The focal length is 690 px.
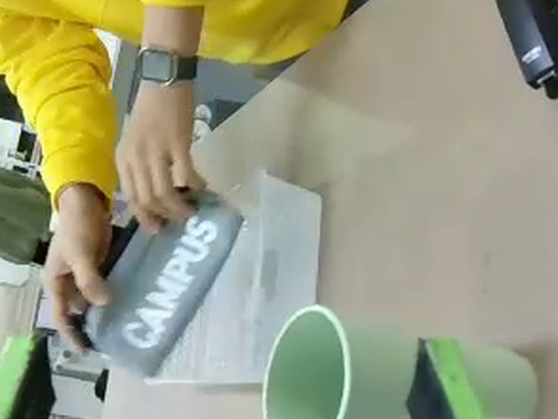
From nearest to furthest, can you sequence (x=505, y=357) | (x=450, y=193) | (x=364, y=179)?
(x=505, y=357)
(x=450, y=193)
(x=364, y=179)

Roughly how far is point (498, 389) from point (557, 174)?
0.492 feet

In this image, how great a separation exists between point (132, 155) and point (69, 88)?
21.4 centimetres

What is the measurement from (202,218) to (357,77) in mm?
216

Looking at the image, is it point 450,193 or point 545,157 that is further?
point 450,193

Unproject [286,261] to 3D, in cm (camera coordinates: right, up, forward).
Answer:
(0.8, -5.2, 67.5)

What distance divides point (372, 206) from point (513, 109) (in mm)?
181

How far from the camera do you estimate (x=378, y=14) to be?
2.279 feet

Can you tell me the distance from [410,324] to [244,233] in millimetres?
229

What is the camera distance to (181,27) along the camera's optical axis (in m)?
0.652

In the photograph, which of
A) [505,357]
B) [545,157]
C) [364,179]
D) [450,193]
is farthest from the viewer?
[364,179]

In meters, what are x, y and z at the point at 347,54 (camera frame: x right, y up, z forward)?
(0.076, 0.167, 0.733)

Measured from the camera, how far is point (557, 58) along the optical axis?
1.369 feet

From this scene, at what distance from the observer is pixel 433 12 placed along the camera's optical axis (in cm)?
60.6

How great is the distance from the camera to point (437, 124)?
1.869 feet

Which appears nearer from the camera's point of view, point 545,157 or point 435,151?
point 545,157

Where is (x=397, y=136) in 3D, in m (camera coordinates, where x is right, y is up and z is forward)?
(0.108, 0.065, 0.619)

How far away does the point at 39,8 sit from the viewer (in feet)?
2.625

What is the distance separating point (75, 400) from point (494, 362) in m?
3.100

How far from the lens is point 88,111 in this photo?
826mm

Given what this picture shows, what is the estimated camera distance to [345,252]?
656mm

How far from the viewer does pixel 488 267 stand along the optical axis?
481mm
